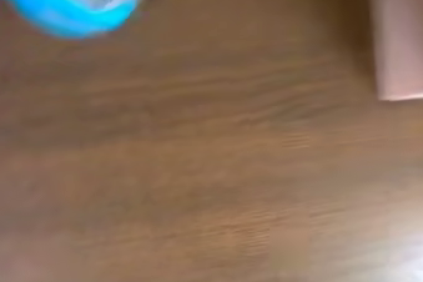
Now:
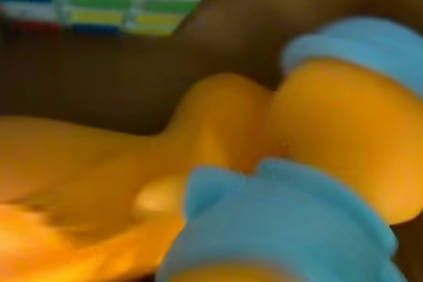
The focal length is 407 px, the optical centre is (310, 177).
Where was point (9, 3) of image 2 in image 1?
out of view
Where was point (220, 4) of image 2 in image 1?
out of view
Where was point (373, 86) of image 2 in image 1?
out of view
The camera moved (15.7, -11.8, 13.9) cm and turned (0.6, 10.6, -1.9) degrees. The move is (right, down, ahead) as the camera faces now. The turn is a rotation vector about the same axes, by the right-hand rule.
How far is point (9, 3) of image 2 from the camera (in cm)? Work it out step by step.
In image 1: out of view, so can't triangulate
Estimated depth ≈ 11.3 cm
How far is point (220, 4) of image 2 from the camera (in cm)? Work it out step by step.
In image 1: out of view, so can't triangulate
Estimated depth ≈ 17.5 cm
